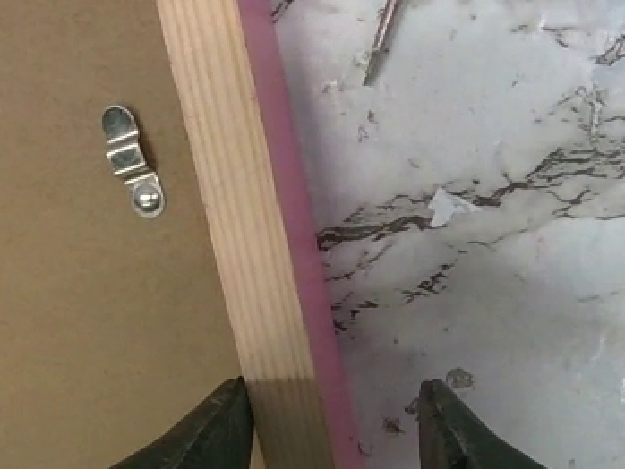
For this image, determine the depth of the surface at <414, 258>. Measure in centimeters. Depth: 14.8 centimeters.
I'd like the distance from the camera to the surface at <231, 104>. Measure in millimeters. Around 137 millimeters.
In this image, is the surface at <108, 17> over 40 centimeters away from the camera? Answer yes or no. No.
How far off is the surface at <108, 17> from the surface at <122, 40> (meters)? It comes to 0.005 meters.
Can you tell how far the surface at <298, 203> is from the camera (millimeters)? I'd say 145 millimeters.
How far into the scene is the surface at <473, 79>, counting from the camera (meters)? Depth: 0.140 meters.
